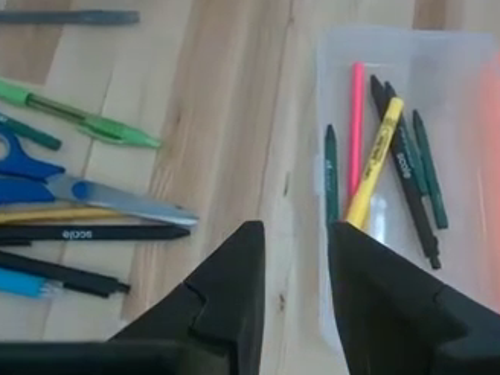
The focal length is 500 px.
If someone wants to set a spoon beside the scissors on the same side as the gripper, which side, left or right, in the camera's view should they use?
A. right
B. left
A
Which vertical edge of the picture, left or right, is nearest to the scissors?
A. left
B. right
A
